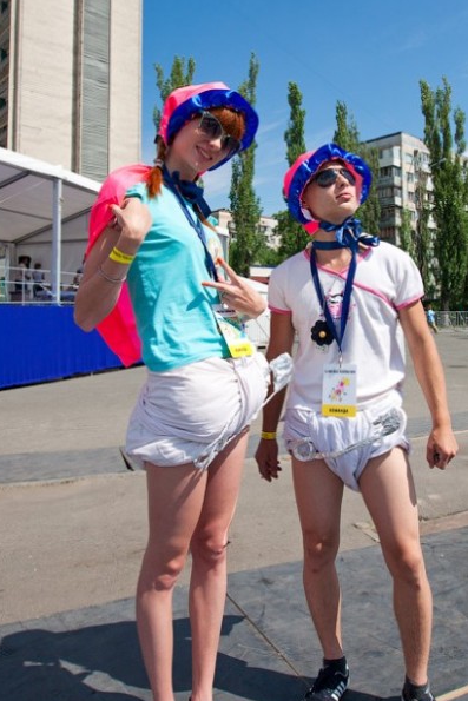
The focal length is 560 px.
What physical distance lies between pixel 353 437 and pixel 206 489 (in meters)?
0.48

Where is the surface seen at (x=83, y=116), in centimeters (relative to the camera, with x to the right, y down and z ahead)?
(-1159, -1818, 4294)

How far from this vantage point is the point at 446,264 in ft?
128

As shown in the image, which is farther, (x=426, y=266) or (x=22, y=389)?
(x=426, y=266)

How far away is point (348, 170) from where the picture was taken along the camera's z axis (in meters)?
2.02

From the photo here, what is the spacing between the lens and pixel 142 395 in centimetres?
164

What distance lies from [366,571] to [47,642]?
1.58 metres

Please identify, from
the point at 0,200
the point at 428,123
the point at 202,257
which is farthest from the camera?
the point at 428,123

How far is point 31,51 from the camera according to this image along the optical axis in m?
41.7

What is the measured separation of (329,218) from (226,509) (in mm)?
1050

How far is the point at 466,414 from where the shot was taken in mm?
7873

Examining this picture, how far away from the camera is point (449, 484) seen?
15.7ft

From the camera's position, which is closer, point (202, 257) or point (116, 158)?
point (202, 257)

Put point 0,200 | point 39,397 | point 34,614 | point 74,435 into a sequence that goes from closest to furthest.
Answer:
point 34,614, point 74,435, point 39,397, point 0,200

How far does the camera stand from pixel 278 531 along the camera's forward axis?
150 inches

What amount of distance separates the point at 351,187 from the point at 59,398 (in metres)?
9.49

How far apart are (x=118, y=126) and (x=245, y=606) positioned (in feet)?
156

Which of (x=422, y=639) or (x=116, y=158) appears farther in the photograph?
(x=116, y=158)

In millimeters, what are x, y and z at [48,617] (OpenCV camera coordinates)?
(-836, 1213, 2689)

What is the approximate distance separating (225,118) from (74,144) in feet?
151

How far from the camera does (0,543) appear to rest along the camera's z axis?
379 centimetres

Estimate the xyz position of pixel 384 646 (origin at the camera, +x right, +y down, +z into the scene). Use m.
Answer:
(0.61, 1.18, 2.29)

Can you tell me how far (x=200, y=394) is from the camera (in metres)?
1.57
